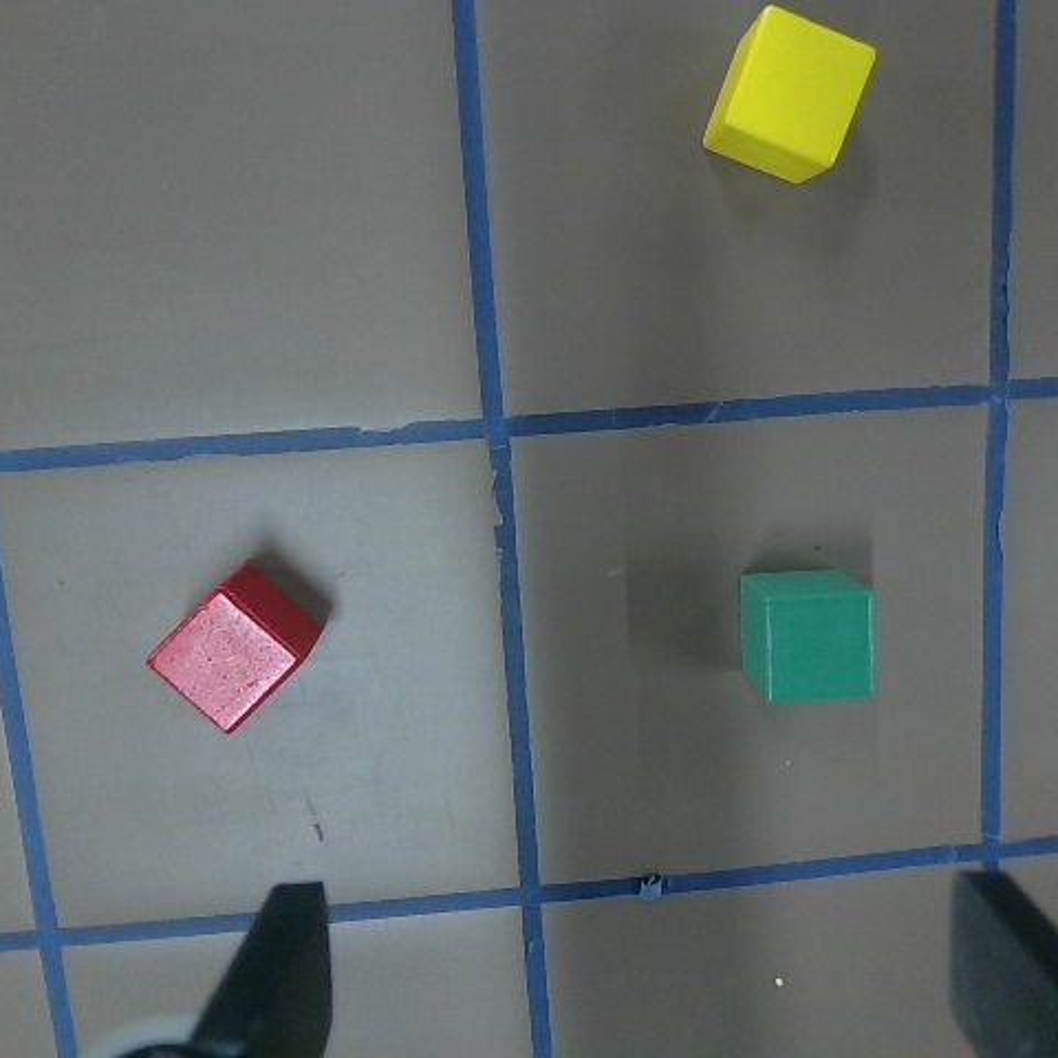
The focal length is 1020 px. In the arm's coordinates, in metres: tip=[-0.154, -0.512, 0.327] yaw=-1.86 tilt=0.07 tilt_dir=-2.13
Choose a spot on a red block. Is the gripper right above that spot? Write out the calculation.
Red block: pixel (245, 638)
Where the gripper would land: (536, 561)
Offset right in the image ≈ -0.128 m
Offset up in the image ≈ -0.021 m
Image right, in the arm's axes = (cos(yaw), sin(yaw)) = (cos(-1.86), sin(-1.86)) = (-0.285, -0.958)
Image up, in the arm's axes = (-sin(yaw), cos(yaw)) = (0.958, -0.285)
Move = offset right × image right + offset up × image up = -0.128 × (-0.285, -0.958) + (-0.021) × (0.958, -0.285) = (0.016, 0.129) m
Goal = tip + move = (-0.154, -0.512) + (0.016, 0.129) = (-0.138, -0.383) m
Length of the move = √(0.016² + 0.129²) = 0.130 m
Lined up (within 0.02 m)? 0.130 ≥ 0.02, so no
